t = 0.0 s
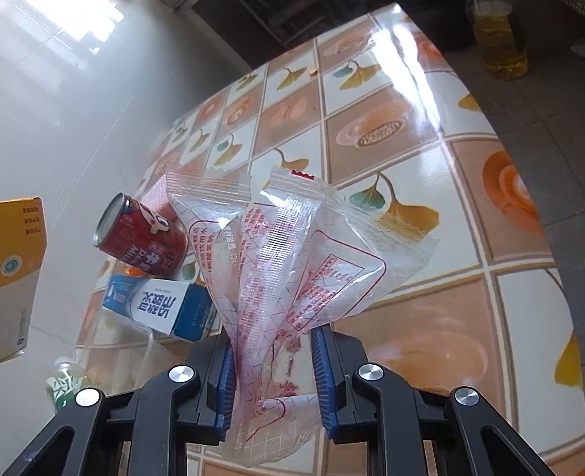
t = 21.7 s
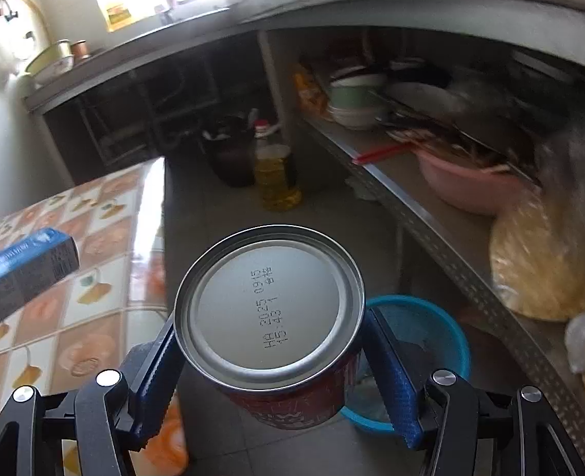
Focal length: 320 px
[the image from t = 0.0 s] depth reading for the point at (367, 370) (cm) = 7.9
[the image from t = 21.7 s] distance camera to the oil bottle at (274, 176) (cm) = 111.3
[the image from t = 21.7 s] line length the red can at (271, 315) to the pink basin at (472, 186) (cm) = 40.9
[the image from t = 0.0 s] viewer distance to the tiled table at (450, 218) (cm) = 16.8
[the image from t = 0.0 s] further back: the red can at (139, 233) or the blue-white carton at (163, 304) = red can
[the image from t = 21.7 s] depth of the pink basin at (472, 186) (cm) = 39.9
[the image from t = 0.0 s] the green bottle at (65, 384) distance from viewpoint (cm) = 26.2
